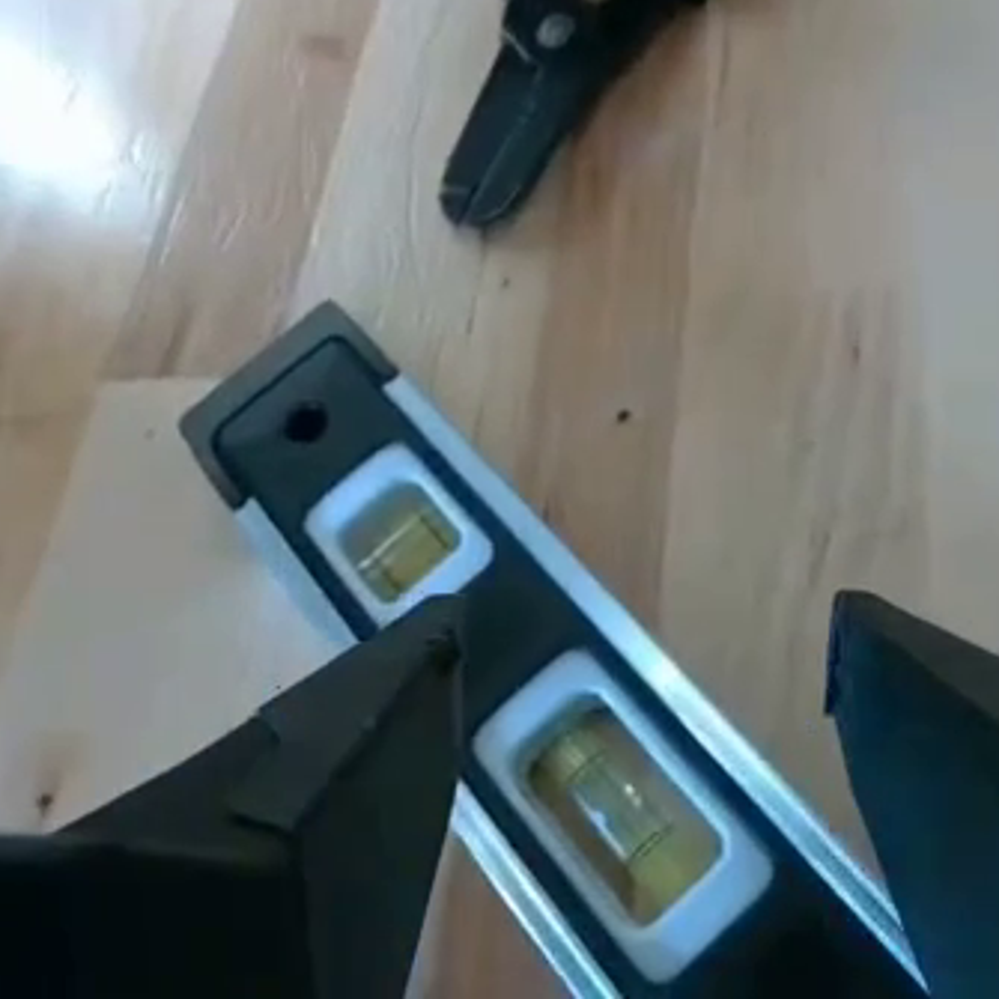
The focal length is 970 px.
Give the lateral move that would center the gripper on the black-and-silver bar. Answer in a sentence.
The left-right offset of the black-and-silver bar with respect to the end effector is 6 millimetres right.
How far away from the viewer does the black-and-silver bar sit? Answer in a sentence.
The scene depth at the black-and-silver bar is 139 millimetres.
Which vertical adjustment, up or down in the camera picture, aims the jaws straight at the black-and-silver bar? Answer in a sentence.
In this camera frame, the fingers aim at the black-and-silver bar once they move down.
